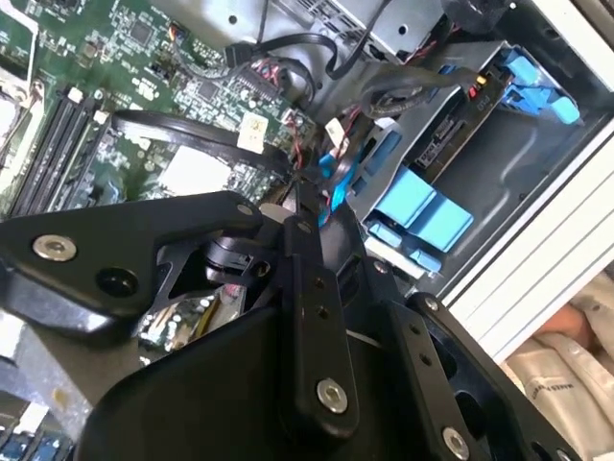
- Based on this photo, what's the distance between the spot at 416,216 and the spot at 65,278? Give it in mm. No need to be exact. Answer in JSON.
- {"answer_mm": 177}
- Find out if the spot at 26,59 is farther than 200 millimeters from the camera
Answer in JSON.
- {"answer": true}
- Between the spot at 68,311 and the spot at 101,166, how far is it? Give it in mm. No need to be exact. Answer in JSON.
- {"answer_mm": 284}
- Depth check: which is nearer the camera, the spot at 611,134 or the spot at 68,311? Answer in JSON.
- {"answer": "spot at 68,311"}
